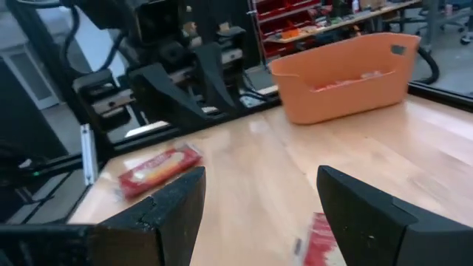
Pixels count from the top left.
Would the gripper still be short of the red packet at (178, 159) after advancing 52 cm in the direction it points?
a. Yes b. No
b

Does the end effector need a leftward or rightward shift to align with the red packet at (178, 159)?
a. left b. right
a

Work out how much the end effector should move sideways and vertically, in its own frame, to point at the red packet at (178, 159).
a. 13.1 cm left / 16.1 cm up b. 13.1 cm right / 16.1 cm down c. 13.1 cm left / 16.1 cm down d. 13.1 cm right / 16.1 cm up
c

